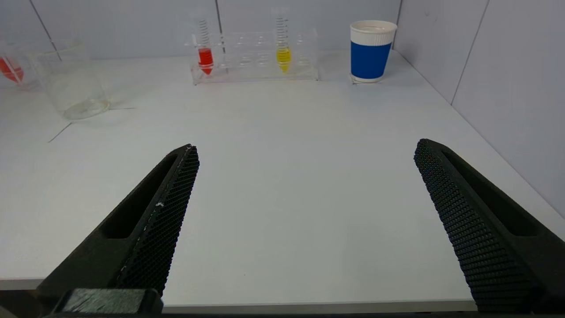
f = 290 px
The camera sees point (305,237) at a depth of 26 cm.
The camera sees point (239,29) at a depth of 65 cm.
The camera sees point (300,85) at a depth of 52 cm.
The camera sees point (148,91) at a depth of 53 cm.
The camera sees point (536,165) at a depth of 30 cm.
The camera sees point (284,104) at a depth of 47 cm.
